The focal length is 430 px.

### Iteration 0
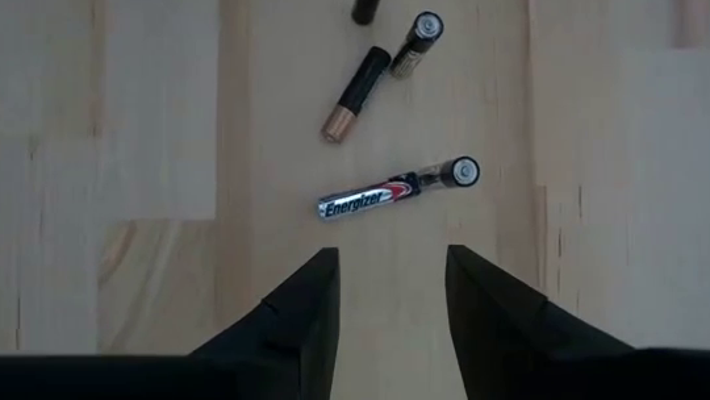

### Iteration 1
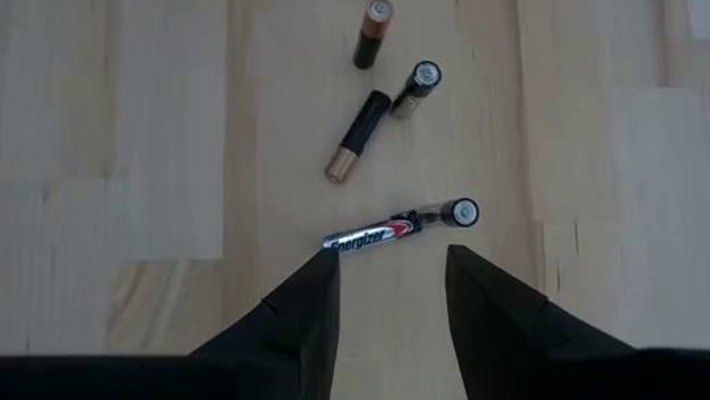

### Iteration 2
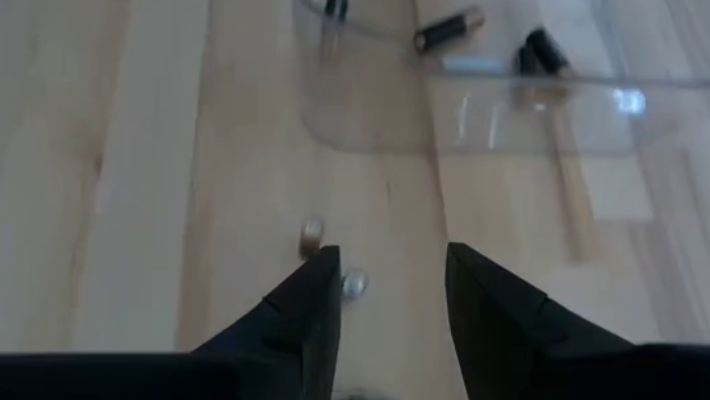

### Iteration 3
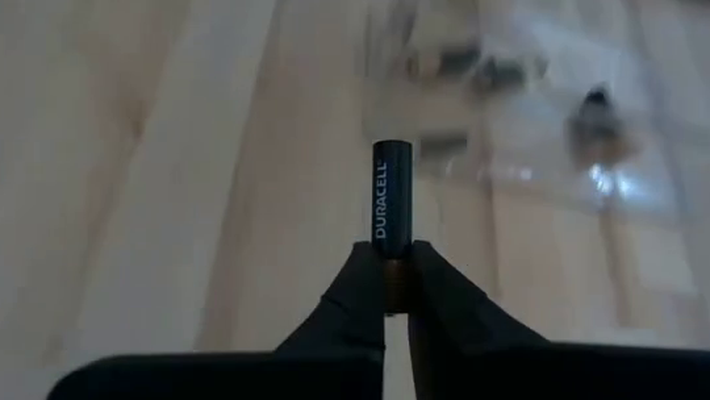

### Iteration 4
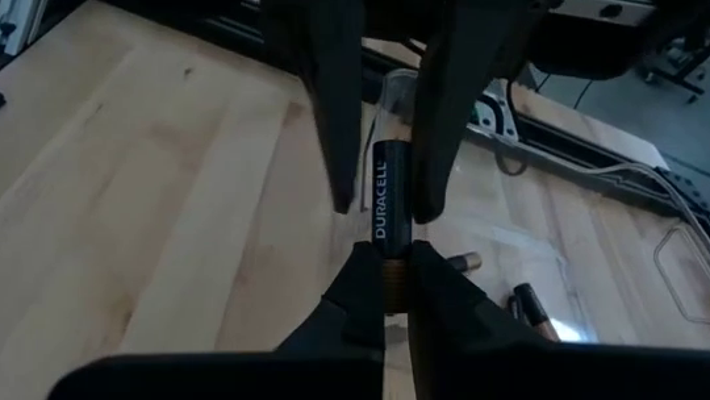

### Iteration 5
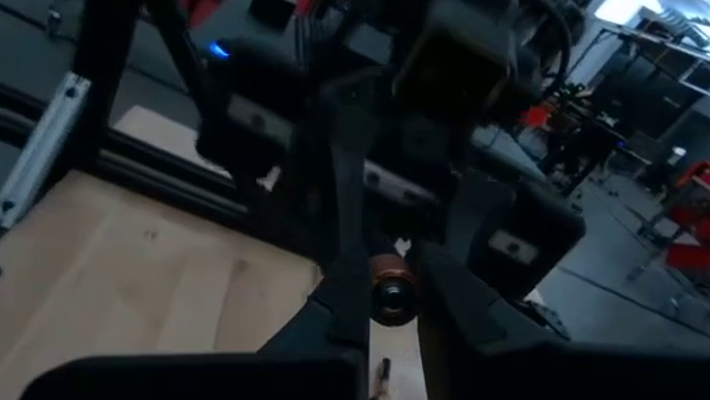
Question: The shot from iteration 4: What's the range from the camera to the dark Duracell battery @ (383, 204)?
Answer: Around 4.1 inches

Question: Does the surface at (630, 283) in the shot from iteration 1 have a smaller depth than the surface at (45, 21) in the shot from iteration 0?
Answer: No

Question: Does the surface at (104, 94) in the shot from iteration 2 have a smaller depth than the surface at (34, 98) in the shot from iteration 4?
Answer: Yes

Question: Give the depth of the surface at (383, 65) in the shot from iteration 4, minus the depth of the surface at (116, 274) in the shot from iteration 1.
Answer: 11.6 inches

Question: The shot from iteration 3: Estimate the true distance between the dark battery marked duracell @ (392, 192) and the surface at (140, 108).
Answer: Around 6.0 inches

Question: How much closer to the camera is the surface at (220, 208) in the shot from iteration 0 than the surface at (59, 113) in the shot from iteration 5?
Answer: 8.4 inches

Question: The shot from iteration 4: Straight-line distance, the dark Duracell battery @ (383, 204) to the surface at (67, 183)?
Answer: Around 9.3 inches

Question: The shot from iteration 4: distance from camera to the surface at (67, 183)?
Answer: Around 10.1 inches

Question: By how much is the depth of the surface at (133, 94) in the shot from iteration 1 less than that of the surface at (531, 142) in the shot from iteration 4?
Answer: 12.6 inches

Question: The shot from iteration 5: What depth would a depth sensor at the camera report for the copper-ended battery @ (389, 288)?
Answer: Around 4.1 inches

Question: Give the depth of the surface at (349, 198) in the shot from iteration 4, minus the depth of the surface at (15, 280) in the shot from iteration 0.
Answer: -2.3 inches

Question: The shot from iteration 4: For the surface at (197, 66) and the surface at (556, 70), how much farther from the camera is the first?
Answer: Around 8.2 inches

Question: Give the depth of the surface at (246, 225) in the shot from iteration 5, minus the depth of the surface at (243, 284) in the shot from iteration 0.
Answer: 13.4 inches

